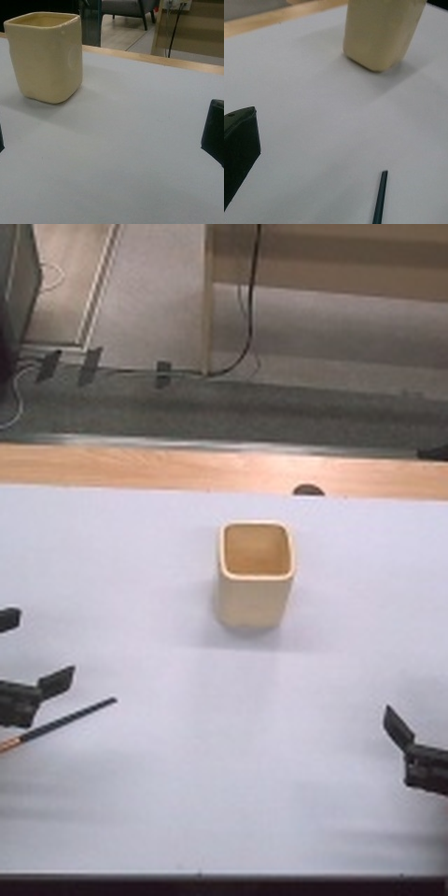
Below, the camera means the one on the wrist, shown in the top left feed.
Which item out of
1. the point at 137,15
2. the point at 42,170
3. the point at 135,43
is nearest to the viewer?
the point at 42,170

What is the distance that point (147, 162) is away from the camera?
0.220 metres

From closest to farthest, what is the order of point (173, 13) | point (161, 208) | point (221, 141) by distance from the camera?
1. point (221, 141)
2. point (161, 208)
3. point (173, 13)

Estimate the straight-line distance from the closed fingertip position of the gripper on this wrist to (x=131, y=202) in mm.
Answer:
103

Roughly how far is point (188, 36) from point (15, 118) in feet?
4.903

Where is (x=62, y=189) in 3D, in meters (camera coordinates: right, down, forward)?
(-0.046, 0.073, 0.186)

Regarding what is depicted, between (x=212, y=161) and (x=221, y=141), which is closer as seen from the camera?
(x=221, y=141)

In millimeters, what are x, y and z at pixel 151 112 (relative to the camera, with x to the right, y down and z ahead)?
(55, 1, 296)

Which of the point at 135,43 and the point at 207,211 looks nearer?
the point at 207,211

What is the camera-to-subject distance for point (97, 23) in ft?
6.835

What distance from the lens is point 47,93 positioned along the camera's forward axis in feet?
0.914

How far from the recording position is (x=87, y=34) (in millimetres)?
1880

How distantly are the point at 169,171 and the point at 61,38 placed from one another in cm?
19.3

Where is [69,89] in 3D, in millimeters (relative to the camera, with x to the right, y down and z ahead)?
(-63, -34, 295)

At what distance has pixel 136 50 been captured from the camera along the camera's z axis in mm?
2519

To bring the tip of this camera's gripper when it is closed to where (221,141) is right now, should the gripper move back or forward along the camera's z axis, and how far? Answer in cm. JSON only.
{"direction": "back", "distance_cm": 2.6}

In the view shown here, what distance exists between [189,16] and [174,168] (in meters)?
1.463

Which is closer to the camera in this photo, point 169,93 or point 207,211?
point 207,211

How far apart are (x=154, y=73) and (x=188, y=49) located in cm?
128.9

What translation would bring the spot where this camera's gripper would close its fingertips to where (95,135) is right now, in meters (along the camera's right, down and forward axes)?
(-0.016, 0.023, 0.137)

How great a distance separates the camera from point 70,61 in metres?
0.276

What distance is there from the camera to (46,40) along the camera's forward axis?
0.763 feet

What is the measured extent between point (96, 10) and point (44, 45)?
6.382ft

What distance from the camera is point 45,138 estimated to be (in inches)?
9.41

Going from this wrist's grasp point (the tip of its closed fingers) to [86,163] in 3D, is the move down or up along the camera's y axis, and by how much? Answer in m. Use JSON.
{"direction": "down", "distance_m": 0.048}

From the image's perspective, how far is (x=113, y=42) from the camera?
2775mm

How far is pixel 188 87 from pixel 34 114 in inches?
10.13
